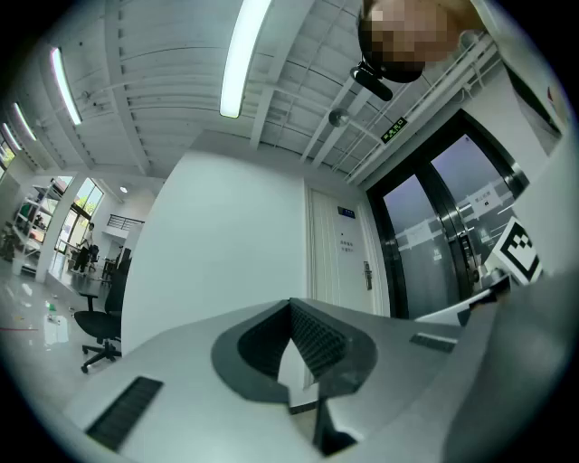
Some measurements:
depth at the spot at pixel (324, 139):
1.71 m
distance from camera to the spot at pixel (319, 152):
1.84 m
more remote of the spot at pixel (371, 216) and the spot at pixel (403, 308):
the spot at pixel (371, 216)
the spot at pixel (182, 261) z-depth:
0.90 m
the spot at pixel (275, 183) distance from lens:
1.56 m
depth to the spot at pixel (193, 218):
1.06 m
